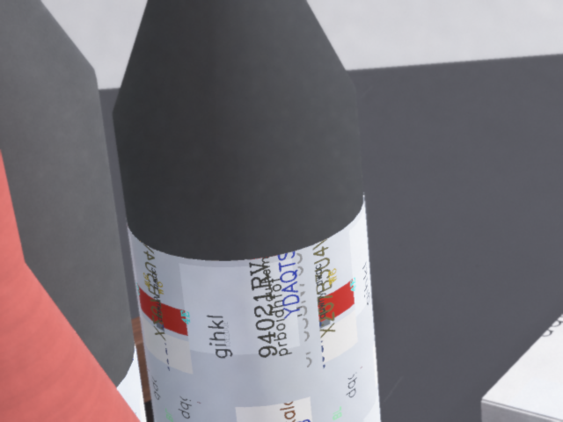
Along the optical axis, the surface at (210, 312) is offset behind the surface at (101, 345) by 3.5in.
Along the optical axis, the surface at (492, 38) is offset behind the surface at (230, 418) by 21.5in.
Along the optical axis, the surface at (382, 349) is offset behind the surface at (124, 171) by 9.0in.
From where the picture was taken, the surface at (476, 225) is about 33.7in away.
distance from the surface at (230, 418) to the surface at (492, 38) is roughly 23.3in
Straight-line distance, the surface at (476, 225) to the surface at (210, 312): 13.8in.
